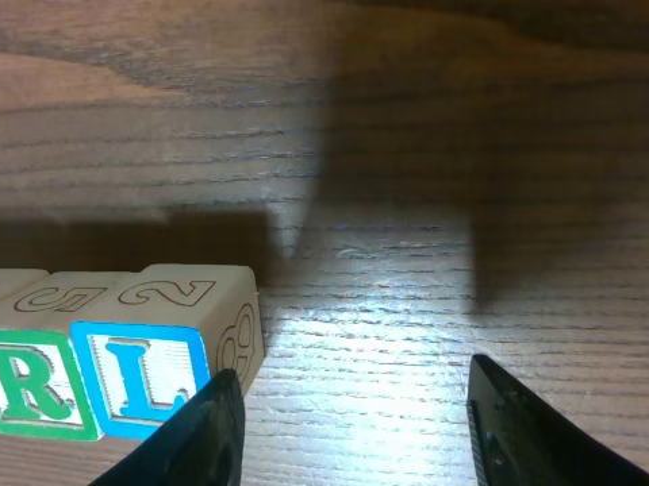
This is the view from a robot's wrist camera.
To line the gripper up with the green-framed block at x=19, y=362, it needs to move 7 centimeters left.
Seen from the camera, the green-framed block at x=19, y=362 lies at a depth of 10 centimeters.
